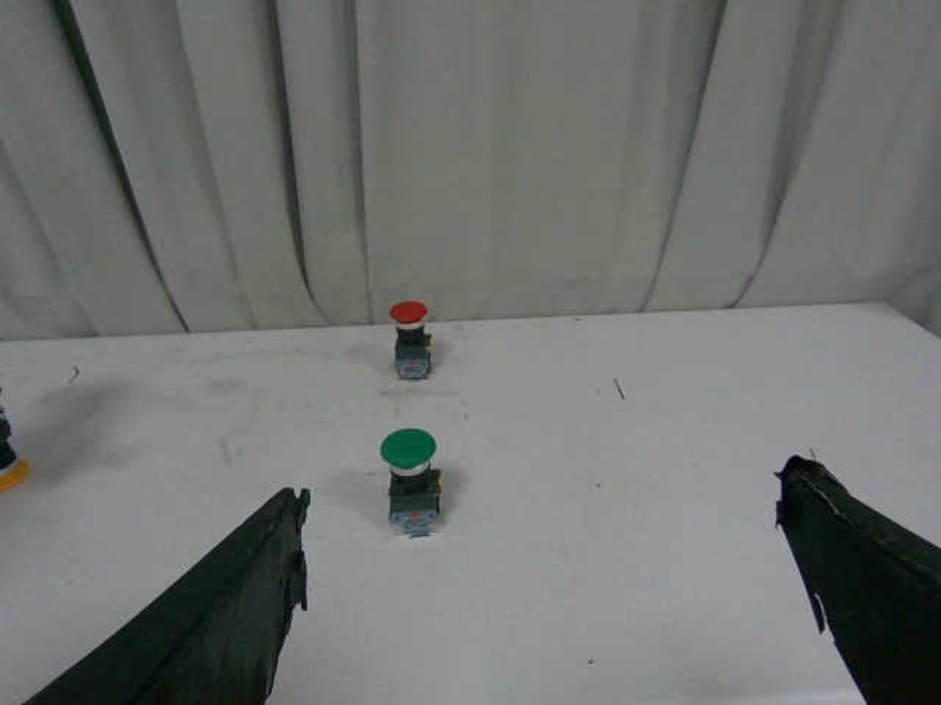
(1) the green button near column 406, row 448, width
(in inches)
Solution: 1.5 in, roughly.
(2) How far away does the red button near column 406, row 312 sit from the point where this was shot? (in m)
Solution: That's 0.586 m.
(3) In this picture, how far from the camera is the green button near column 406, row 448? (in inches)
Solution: Its depth is about 16.2 in.
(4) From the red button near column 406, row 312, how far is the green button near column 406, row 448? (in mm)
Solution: The distance is about 207 mm.
